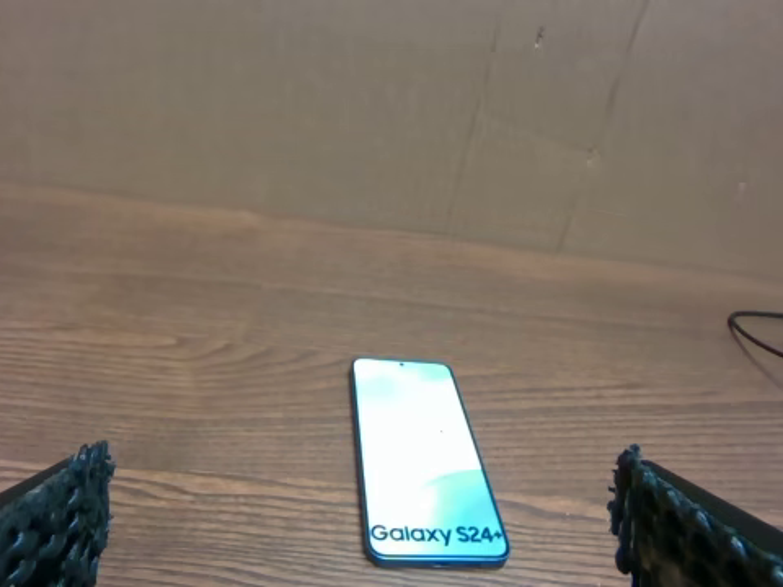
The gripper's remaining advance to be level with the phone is 0.167 m.
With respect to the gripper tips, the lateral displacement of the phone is 0.036 m right.
